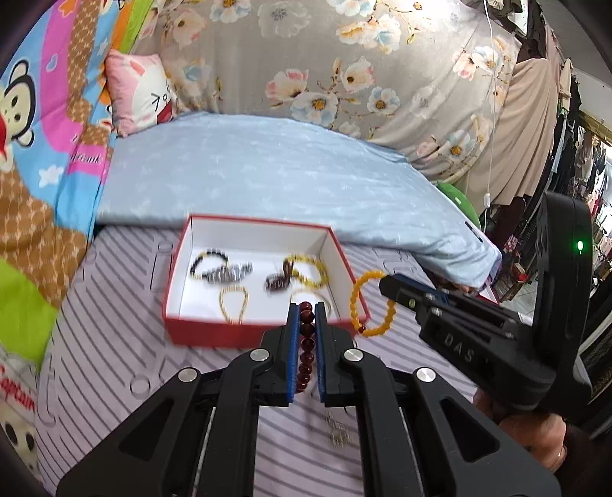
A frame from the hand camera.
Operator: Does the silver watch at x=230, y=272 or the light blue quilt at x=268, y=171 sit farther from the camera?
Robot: light blue quilt
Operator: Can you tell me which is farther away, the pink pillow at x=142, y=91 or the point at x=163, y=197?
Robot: pink pillow at x=142, y=91
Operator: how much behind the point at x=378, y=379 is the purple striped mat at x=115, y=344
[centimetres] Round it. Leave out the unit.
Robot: 13
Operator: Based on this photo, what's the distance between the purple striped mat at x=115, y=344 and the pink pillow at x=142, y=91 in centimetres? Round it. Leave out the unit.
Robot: 84
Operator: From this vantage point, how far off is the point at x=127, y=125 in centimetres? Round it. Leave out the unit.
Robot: 56
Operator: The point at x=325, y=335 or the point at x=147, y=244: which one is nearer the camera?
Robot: point at x=325, y=335
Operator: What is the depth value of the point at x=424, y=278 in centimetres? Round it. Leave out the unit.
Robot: 47
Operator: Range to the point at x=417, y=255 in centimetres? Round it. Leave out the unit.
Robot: 56
